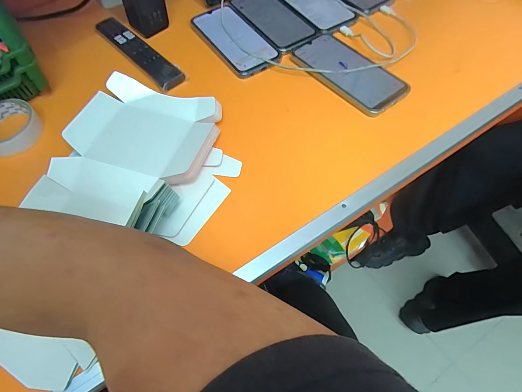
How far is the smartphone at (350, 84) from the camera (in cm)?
42.5
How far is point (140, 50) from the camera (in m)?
0.46
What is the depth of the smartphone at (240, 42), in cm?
47.2
